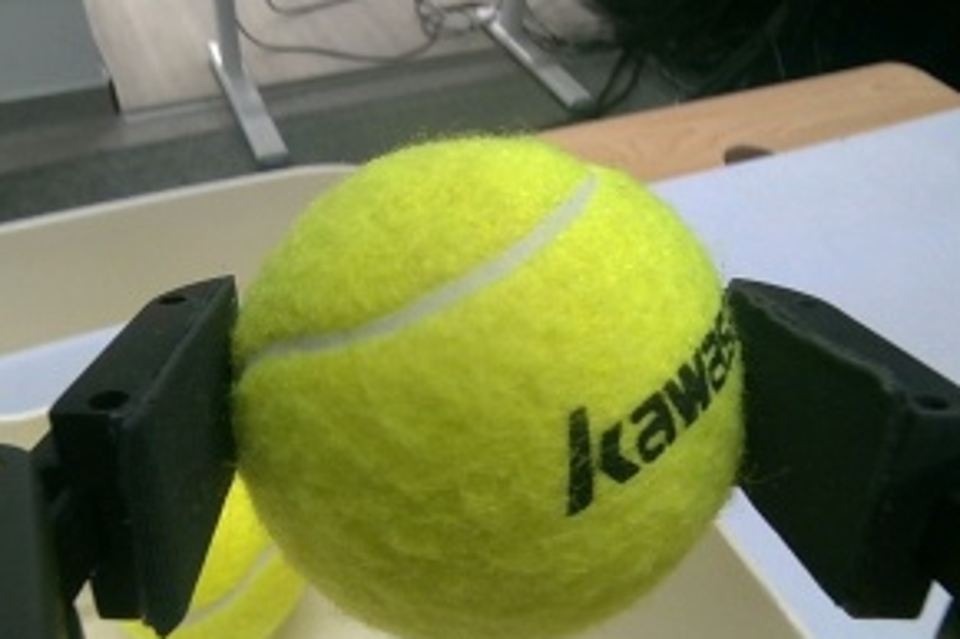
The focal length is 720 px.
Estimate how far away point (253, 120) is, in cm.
157.9
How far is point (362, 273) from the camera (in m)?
0.07
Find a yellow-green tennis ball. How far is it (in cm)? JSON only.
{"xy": [488, 352], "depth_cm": 6.3}
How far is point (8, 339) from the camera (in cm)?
18.6
